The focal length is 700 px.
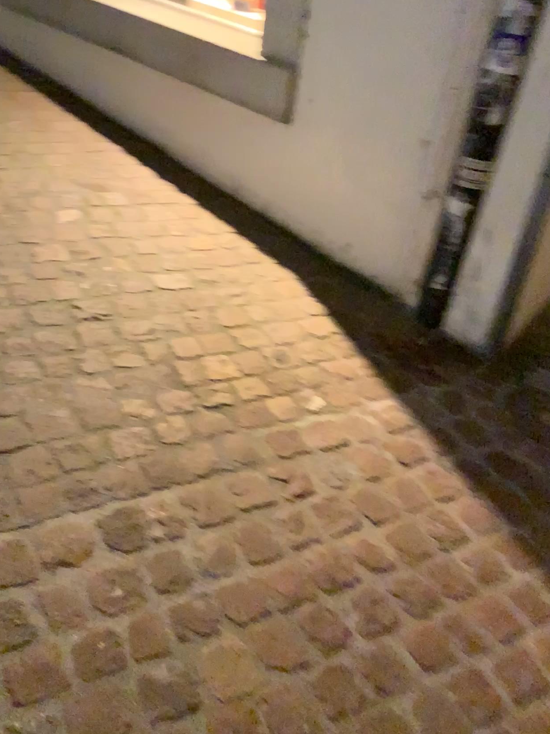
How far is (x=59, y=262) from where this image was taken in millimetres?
2203

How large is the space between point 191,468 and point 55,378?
44cm

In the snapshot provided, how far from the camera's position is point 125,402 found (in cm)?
177

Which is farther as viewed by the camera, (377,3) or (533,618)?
(377,3)

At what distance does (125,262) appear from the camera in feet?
7.52

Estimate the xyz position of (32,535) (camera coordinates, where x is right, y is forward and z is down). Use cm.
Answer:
(-48, 141, 33)

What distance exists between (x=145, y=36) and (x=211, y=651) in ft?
7.73

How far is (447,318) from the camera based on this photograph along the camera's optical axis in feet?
7.49

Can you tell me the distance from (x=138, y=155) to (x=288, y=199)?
77 cm

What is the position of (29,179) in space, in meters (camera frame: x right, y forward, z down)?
(-0.91, 2.59, -0.70)

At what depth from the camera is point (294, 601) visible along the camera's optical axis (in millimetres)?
1411

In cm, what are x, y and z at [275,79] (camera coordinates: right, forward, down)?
(0, 239, -99)

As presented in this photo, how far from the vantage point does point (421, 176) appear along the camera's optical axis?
2.16m

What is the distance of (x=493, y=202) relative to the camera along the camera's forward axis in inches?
80.2

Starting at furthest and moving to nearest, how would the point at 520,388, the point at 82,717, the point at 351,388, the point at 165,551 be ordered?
the point at 520,388
the point at 351,388
the point at 165,551
the point at 82,717

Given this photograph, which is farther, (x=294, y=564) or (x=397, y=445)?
(x=397, y=445)

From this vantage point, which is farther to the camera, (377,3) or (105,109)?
(105,109)

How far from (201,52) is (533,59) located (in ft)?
4.19

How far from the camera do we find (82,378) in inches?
71.1

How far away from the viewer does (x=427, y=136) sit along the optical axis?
82.6 inches

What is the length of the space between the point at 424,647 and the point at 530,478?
650mm

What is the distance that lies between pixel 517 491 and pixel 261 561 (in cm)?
72

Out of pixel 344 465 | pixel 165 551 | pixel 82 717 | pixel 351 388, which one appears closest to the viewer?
pixel 82 717
